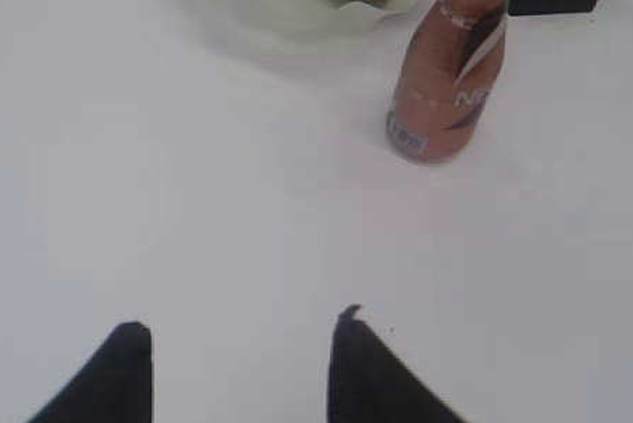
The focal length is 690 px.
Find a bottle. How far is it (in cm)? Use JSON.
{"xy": [456, 49], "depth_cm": 39.6}
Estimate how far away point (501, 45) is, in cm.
40.3
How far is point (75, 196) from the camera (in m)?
0.443
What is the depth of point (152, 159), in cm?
46.4
